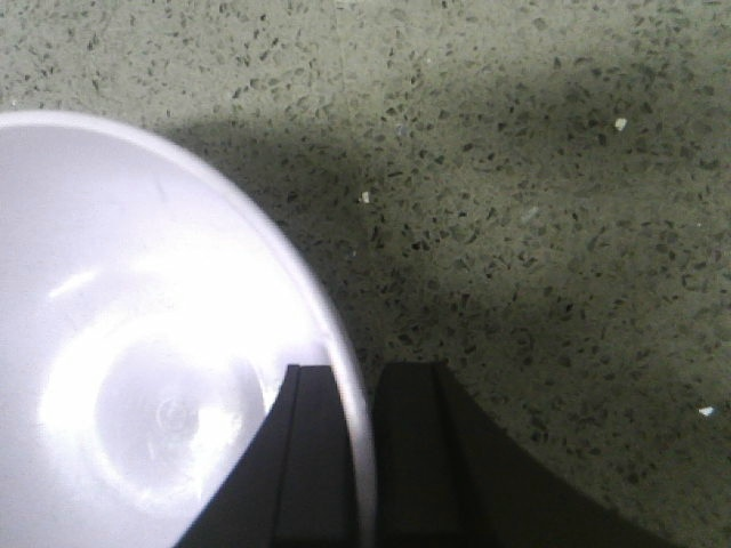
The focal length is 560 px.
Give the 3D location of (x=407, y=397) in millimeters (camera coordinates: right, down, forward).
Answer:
(8, 25, 101)

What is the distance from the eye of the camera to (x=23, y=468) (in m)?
0.147

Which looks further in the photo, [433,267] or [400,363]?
[433,267]

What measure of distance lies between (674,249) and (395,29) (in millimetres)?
90

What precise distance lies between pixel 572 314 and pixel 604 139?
4.4cm

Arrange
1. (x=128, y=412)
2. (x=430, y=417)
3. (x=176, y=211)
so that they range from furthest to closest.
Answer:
(x=128, y=412) → (x=176, y=211) → (x=430, y=417)

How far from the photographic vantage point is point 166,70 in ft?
0.548

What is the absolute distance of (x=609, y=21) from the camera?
0.143m

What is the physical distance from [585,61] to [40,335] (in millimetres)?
156

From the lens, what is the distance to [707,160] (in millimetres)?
136

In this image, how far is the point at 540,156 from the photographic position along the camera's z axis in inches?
5.65

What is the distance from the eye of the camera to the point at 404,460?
0.281 feet

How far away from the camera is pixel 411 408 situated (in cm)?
9.8

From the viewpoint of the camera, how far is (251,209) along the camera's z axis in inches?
4.14

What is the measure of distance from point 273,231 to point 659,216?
0.093m

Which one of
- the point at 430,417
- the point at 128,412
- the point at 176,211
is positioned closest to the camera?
the point at 430,417

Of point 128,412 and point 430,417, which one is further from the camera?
point 128,412

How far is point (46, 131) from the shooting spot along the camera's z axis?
0.108 meters

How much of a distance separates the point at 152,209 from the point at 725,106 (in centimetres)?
13.7

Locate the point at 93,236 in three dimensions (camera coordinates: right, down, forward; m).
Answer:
(-0.066, -0.005, 0.140)

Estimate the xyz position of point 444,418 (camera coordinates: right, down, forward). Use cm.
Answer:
(1.3, 2.7, 9.4)

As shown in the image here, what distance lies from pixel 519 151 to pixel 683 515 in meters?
0.093
